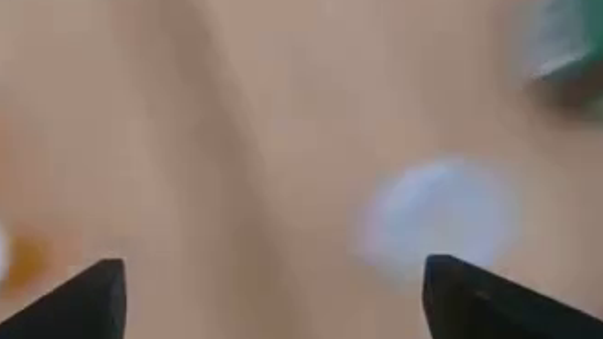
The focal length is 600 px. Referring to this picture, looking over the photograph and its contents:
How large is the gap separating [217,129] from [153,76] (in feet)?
0.18

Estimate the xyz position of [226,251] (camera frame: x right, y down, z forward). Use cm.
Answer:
(-4.6, 5.0, 35.9)

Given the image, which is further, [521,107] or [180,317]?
[521,107]

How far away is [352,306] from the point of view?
0.36 metres

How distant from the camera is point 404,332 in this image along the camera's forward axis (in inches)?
14.10

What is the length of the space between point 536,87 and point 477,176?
7.0cm

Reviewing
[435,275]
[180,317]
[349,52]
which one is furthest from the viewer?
[349,52]

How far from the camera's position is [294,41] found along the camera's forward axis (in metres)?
0.39

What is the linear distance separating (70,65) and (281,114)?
0.460ft

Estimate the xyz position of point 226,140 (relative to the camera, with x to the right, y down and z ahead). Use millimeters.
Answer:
(-48, -18, 371)

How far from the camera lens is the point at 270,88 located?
1.245 feet

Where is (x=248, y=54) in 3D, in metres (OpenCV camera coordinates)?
(-0.035, -0.074, 0.382)

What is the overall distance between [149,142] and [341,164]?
0.12 meters

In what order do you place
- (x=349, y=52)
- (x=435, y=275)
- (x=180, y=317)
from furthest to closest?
(x=349, y=52)
(x=180, y=317)
(x=435, y=275)

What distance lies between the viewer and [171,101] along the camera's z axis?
37.3cm

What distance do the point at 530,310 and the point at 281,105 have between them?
0.30 meters

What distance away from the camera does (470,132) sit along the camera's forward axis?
15.13 inches

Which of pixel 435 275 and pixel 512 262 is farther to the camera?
pixel 512 262

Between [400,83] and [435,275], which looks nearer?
[435,275]

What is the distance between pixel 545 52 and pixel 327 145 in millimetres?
142

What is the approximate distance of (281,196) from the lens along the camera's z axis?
36.7cm

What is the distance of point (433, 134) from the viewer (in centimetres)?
38.2

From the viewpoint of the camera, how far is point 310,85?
38.2cm
